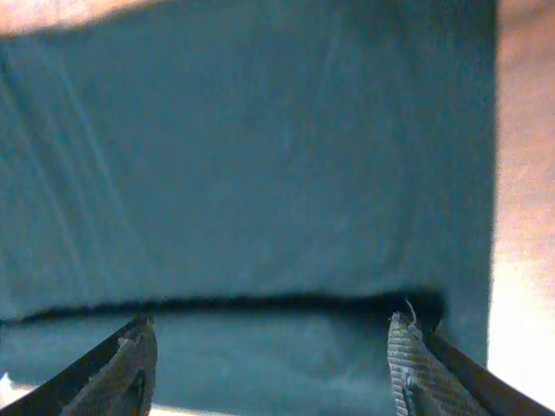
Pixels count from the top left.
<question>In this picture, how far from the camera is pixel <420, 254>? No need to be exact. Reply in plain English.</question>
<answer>The camera is 19 cm from pixel <420, 254>.</answer>
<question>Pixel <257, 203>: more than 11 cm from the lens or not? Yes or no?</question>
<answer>yes</answer>
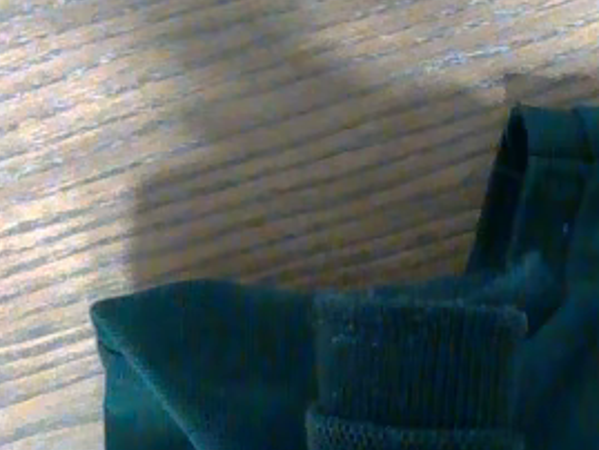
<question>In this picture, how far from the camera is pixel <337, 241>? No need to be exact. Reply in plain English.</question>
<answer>The camera is 19 cm from pixel <337, 241>.</answer>
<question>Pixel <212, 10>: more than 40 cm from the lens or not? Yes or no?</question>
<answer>no</answer>
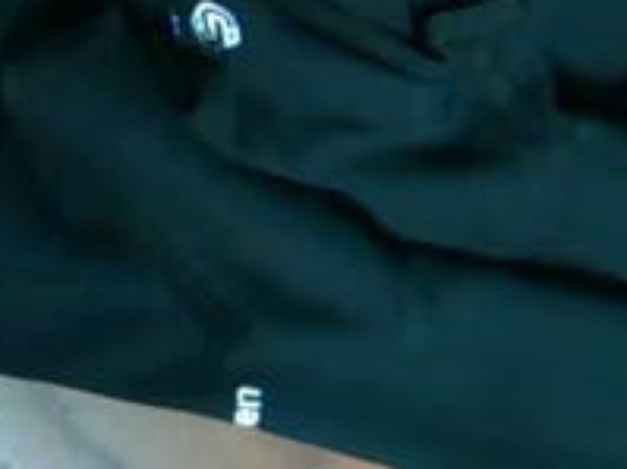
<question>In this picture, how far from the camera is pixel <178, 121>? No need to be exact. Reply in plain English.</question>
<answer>The camera is 35 cm from pixel <178, 121>.</answer>
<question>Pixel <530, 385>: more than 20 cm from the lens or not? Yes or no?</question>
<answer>yes</answer>
